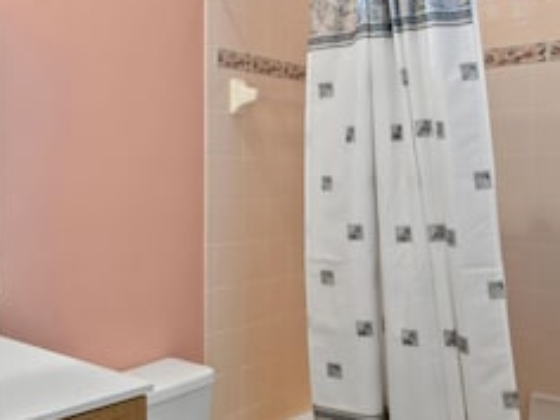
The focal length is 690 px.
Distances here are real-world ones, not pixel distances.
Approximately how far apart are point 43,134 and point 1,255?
324 millimetres

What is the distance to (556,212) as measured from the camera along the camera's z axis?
2.46 m

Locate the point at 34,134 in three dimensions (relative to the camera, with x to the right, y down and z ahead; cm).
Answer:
(-61, -19, 161)

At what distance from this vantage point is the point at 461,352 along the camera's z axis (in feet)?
6.06

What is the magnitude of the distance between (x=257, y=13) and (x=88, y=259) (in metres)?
1.07

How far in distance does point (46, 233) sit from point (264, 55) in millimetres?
1078

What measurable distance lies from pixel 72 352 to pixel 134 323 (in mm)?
224

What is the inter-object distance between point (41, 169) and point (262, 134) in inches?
36.6

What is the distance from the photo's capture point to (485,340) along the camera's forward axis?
1808 millimetres

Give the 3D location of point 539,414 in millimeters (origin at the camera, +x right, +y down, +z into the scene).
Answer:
(783, 651, 2470)

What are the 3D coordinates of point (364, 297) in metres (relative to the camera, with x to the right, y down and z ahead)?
(0.20, 0.24, 1.95)

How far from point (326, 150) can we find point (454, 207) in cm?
37

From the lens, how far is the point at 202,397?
1.89 m

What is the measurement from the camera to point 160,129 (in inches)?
78.3

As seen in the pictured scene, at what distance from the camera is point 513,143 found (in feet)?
8.25

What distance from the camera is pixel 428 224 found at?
1.88 metres

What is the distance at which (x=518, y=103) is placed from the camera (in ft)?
8.20

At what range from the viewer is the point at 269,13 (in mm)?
2412
